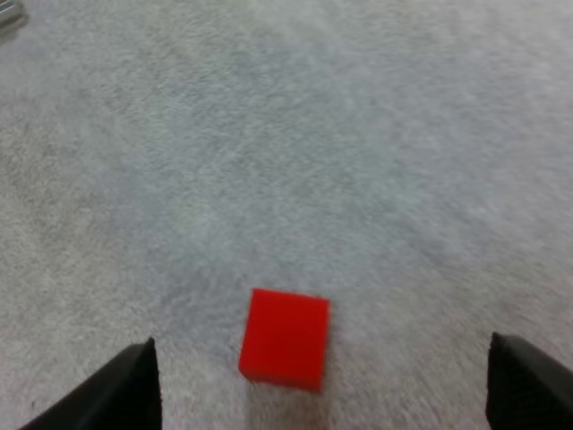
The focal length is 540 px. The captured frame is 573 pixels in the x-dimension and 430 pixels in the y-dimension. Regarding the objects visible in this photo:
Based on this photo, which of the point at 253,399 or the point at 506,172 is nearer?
the point at 253,399

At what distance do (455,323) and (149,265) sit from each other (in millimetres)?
175

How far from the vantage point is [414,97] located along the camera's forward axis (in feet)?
1.171

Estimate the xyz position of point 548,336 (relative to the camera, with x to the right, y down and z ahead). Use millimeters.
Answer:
(135, 59, 290)

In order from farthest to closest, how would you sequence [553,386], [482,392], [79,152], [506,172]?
1. [79,152]
2. [506,172]
3. [482,392]
4. [553,386]

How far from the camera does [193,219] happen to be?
329 mm

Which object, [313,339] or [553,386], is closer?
[553,386]

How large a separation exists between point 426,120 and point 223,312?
17.5 cm

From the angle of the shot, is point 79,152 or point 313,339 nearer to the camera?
point 313,339

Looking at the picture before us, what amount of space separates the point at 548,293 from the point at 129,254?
0.779 ft

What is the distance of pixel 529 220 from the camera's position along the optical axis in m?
0.317

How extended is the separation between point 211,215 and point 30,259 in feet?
0.357

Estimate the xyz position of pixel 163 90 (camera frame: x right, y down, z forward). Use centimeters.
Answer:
(-8.8, -9.0, 37.0)

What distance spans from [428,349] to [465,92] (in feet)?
0.559

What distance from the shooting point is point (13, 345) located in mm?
304

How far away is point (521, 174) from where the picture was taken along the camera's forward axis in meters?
0.330

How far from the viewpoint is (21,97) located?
375mm

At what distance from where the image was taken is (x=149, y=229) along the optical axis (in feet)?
1.077

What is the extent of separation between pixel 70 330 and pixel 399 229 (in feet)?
0.640

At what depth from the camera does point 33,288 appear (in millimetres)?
317

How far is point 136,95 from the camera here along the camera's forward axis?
0.370 meters

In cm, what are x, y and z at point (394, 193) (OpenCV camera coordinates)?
(6.1, -1.8, 32.9)

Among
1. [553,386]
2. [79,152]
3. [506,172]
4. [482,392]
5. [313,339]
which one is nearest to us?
[553,386]
